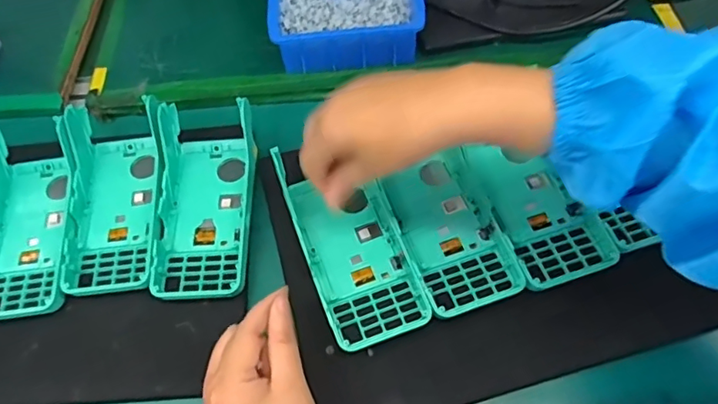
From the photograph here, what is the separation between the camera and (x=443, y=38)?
0.547 m

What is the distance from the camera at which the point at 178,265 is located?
1.464 ft

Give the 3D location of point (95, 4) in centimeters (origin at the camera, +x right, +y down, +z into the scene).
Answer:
(-31.4, -23.5, 61.3)

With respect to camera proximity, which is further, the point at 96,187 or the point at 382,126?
the point at 96,187

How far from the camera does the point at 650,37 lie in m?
0.286

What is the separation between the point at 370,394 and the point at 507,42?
14.22 inches

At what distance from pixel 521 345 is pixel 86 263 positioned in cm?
36.1

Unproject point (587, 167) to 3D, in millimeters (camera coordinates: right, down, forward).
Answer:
(128, -20, 310)

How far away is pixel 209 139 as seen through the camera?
1.646 feet

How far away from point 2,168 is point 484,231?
0.432 metres

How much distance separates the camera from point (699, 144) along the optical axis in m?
0.276

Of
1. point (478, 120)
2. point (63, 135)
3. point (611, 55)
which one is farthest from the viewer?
point (63, 135)

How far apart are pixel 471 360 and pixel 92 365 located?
11.25 inches

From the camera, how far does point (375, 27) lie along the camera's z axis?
508 mm

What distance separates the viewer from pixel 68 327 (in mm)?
421

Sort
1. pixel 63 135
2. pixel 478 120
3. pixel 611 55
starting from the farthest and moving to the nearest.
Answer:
1. pixel 63 135
2. pixel 478 120
3. pixel 611 55

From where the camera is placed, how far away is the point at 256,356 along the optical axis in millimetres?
352

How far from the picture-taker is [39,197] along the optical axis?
0.479m

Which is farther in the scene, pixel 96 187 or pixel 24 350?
pixel 96 187

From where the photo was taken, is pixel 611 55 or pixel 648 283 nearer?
pixel 611 55

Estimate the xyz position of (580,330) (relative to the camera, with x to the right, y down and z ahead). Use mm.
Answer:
(171, 99, 434)

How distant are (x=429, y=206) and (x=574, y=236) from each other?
0.116 m

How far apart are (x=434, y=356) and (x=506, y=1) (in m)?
0.373
